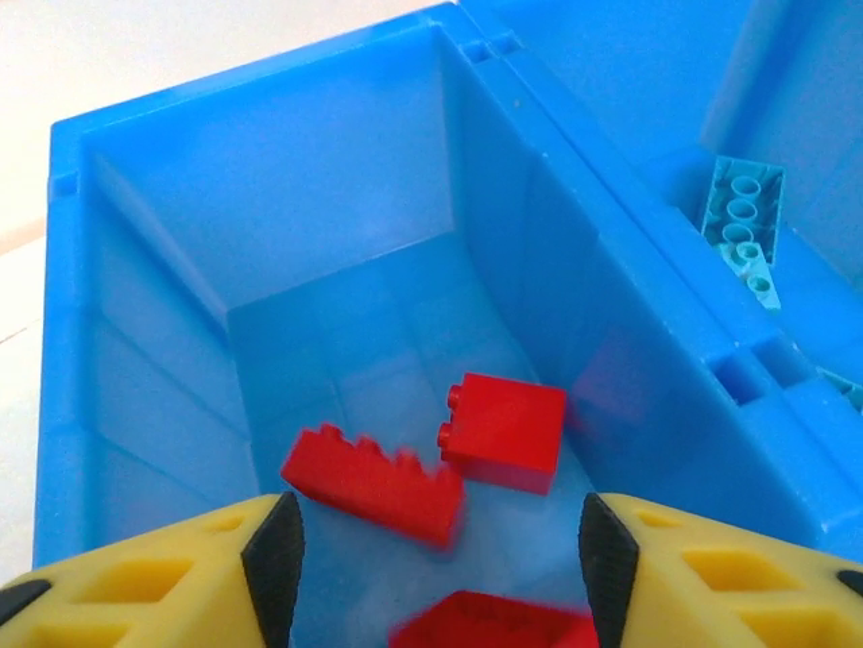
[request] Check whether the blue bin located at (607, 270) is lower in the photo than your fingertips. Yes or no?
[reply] no
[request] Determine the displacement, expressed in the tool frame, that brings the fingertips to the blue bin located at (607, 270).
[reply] right: 1.7 in, then up: 1.0 in, then forward: 2.4 in
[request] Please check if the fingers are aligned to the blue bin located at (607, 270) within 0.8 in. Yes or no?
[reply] no
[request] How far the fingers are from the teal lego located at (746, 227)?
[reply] about 8.5 in
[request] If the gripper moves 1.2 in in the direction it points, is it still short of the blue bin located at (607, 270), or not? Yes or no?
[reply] yes
